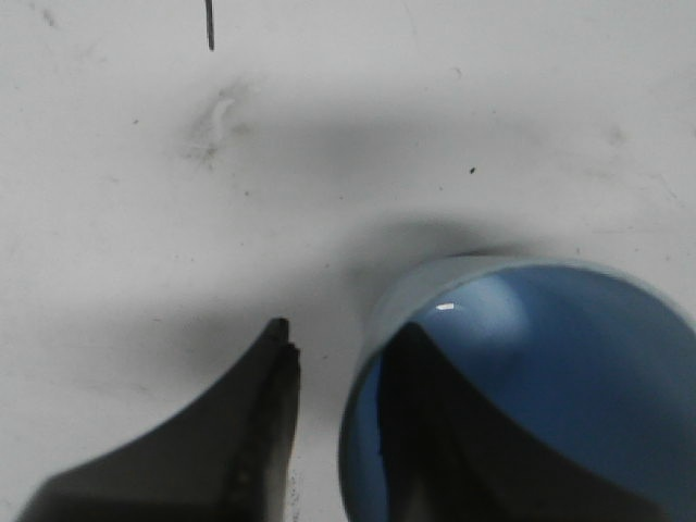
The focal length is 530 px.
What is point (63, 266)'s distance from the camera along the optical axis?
17.4 centimetres

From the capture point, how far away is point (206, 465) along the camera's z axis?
0.065m

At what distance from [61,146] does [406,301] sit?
12.1 cm

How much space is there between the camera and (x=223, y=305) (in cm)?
17.7

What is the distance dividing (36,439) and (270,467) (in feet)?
0.430

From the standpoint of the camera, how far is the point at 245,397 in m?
0.087

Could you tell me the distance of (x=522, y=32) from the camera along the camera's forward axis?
0.175 metres

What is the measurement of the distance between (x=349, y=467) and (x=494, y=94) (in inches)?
4.81

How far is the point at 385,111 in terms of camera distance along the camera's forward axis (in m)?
0.175

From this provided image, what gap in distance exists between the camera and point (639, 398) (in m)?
0.143

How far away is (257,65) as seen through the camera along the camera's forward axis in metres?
0.172

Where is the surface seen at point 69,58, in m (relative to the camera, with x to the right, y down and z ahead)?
(-0.088, -0.056, 0.170)

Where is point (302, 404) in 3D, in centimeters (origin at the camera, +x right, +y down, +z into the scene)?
(-1.5, 5.6, 18.0)

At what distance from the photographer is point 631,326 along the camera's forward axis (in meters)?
0.154

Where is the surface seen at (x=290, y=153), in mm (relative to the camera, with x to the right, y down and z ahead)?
(-19, -27, 174)

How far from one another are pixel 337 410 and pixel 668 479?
9.6 centimetres

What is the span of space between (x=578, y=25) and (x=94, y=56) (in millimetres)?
156

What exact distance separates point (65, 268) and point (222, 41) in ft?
0.292
